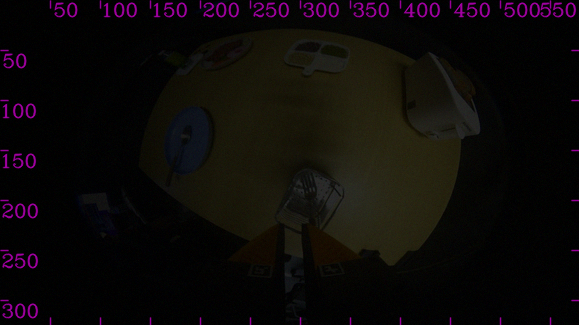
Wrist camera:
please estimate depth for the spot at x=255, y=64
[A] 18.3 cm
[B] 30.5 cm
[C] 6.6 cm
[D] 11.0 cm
[B] 30.5 cm
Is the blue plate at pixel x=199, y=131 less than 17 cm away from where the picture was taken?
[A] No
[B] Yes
[A] No
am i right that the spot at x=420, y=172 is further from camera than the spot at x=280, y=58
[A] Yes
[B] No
[B] No
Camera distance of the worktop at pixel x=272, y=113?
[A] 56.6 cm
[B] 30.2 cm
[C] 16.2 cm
[B] 30.2 cm
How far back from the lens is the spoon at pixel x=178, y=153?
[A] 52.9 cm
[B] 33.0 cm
[B] 33.0 cm
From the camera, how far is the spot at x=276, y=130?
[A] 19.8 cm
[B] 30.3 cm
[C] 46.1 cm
[B] 30.3 cm
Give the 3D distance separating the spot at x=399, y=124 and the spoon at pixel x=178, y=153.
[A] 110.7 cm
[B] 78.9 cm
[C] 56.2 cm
[C] 56.2 cm
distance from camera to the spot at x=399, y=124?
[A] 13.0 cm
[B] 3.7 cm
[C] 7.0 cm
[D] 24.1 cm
[D] 24.1 cm
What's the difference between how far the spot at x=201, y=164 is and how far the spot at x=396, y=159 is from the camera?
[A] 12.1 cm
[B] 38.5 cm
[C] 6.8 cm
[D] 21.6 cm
[C] 6.8 cm
